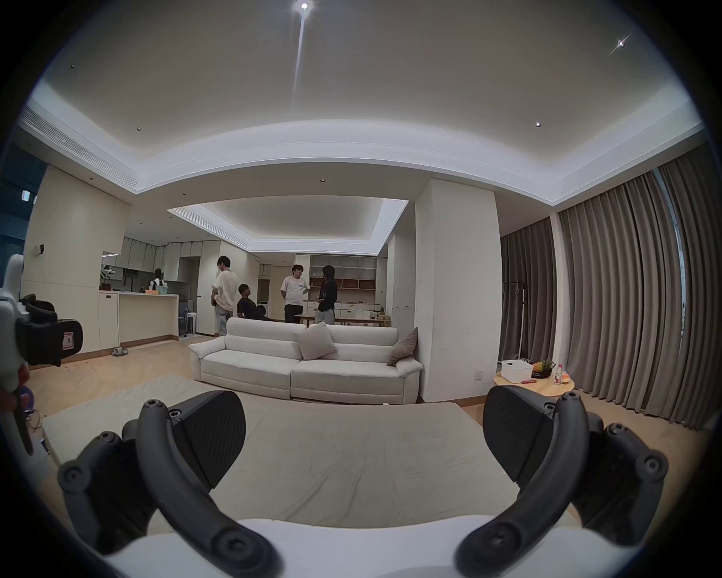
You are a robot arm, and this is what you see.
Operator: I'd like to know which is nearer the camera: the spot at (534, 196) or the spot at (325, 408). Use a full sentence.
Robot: Comparing the spot at (534, 196) and the spot at (325, 408), the smaller distance from the camera belongs to the spot at (325, 408).
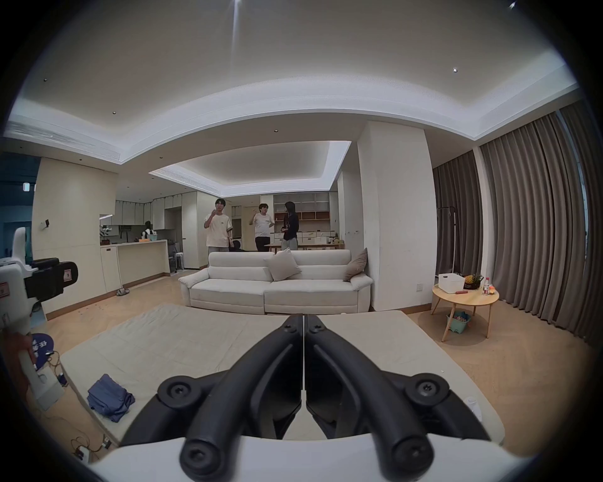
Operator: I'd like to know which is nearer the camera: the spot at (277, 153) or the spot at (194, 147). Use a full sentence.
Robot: Comparing the spot at (277, 153) and the spot at (194, 147), the smaller distance from the camera belongs to the spot at (194, 147).
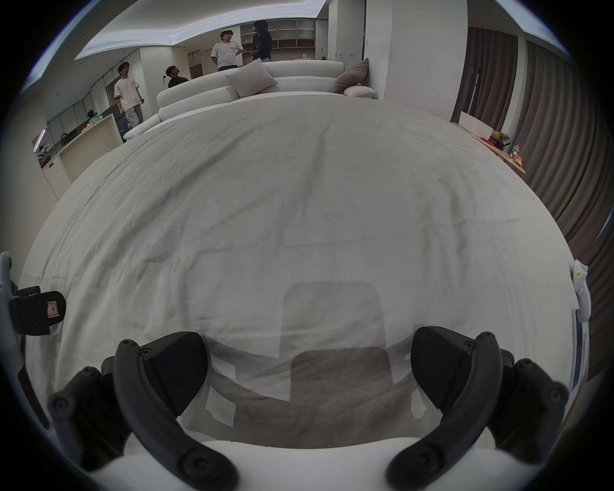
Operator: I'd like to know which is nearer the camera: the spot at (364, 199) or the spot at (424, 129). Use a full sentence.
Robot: Comparing the spot at (364, 199) and the spot at (424, 129), the smaller distance from the camera belongs to the spot at (364, 199).
